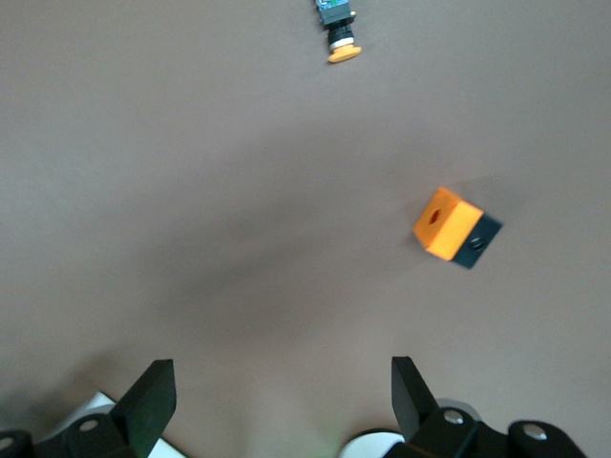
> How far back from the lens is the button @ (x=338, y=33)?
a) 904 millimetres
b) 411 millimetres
b
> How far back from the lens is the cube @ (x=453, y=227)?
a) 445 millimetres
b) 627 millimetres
a
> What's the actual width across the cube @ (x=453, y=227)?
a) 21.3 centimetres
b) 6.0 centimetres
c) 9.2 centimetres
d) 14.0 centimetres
c
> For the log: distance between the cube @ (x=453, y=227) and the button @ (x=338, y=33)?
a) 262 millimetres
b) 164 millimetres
a
